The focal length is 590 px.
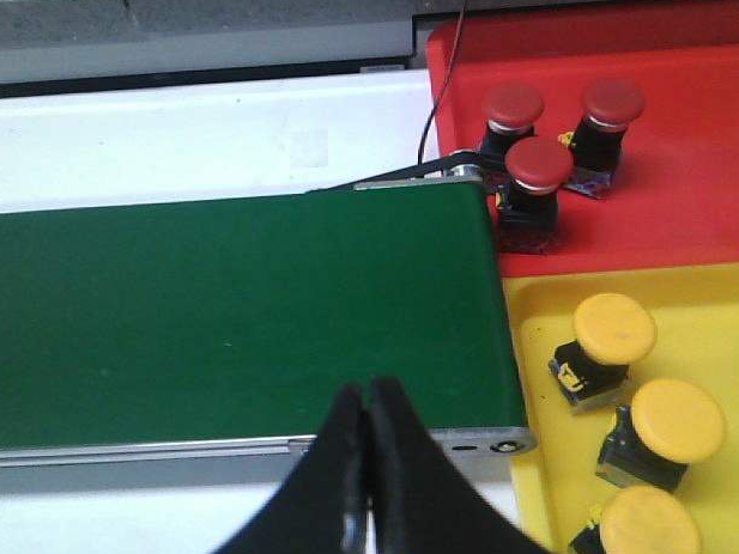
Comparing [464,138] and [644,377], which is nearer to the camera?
[644,377]

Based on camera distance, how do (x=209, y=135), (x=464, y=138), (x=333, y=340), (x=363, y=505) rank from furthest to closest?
(x=209, y=135) > (x=464, y=138) > (x=333, y=340) > (x=363, y=505)

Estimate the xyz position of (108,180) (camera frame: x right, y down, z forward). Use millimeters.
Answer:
(-206, -77, 465)

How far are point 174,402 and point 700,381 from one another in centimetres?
28.7

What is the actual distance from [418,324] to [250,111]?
28.5cm

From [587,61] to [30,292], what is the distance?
1.467 feet

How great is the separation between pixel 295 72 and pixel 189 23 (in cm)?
9.9

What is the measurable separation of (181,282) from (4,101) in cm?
34.1

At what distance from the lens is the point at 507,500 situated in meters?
0.317

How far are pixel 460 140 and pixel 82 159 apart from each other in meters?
0.305

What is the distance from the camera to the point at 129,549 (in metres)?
0.318

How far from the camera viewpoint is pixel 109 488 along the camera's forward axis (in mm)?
337

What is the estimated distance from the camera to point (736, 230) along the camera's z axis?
0.393 m

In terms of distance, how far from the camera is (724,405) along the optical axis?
332 millimetres

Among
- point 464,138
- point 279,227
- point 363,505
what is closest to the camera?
point 363,505

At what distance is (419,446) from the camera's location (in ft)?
0.284

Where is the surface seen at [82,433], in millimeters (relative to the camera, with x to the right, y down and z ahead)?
(-136, 74, 281)

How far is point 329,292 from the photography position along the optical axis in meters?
0.314

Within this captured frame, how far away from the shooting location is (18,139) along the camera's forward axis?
1.634 ft

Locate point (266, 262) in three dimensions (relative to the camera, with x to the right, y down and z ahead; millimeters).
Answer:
(-57, -8, 326)

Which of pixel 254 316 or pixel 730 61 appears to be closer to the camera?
pixel 254 316

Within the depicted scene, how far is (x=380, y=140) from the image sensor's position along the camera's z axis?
18.47 inches

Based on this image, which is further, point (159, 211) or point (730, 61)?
point (730, 61)
